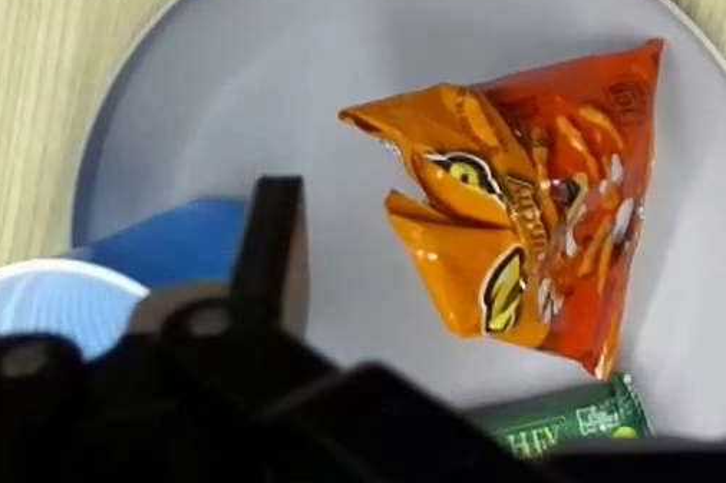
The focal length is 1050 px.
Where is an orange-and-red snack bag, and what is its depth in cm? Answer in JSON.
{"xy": [525, 146], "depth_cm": 31.9}
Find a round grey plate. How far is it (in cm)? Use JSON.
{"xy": [390, 0], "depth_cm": 37.7}
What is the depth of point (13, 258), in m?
0.422
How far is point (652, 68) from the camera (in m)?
0.350
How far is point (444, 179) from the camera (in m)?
0.318
